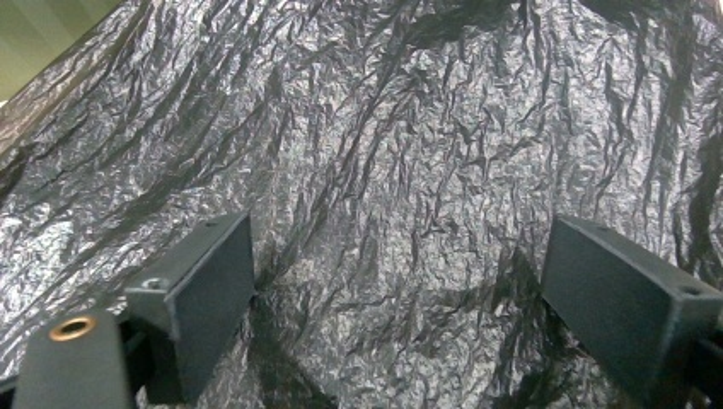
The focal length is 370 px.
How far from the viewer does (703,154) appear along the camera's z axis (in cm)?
12.5

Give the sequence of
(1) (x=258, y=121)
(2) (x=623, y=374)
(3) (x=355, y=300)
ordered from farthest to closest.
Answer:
(1) (x=258, y=121) → (3) (x=355, y=300) → (2) (x=623, y=374)

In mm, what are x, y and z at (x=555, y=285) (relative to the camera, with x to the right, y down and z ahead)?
(47, 19, 88)

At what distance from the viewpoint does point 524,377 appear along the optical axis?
9.7 cm

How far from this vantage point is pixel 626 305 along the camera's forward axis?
0.067 metres

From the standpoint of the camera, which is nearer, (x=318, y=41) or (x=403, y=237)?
(x=403, y=237)

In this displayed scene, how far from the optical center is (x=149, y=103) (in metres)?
0.137

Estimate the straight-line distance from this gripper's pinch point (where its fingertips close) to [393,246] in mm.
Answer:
5

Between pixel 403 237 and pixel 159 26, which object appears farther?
pixel 159 26

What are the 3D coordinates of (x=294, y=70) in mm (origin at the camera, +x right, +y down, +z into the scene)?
(-26, -53, 145)

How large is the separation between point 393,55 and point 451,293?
0.096 metres

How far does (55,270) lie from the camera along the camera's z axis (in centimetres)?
11.0

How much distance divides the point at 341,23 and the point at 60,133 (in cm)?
11.6

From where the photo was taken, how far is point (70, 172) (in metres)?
0.126

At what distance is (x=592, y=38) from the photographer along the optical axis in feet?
0.493

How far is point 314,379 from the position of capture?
97 mm

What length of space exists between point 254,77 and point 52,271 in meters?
0.093

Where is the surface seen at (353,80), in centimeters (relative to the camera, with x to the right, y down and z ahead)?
(-0.2, -4.8, 14.2)

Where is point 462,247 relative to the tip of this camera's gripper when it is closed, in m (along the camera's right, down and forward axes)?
(0.023, 0.005, 0.001)

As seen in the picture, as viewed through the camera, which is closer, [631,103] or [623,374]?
[623,374]

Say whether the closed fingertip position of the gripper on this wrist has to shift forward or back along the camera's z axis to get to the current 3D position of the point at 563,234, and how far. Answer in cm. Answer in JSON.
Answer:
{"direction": "back", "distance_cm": 2.7}

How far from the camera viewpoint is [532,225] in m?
0.117

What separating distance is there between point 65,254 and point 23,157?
0.044m

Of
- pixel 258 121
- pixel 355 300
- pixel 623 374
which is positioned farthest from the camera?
pixel 258 121

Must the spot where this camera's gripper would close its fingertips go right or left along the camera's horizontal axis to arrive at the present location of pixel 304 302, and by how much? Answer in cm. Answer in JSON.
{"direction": "left", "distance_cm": 2.5}

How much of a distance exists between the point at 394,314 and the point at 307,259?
0.030 m

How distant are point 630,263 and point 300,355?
0.079 m
